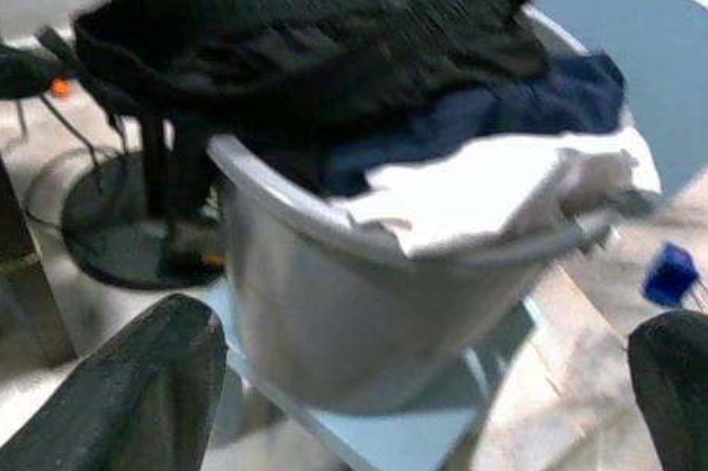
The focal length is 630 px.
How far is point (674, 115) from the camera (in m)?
0.513
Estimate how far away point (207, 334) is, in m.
0.092
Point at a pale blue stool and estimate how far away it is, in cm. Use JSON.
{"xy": [397, 451], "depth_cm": 59.1}
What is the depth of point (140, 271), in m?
0.931
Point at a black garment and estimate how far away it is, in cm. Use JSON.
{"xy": [298, 39], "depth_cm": 35.6}
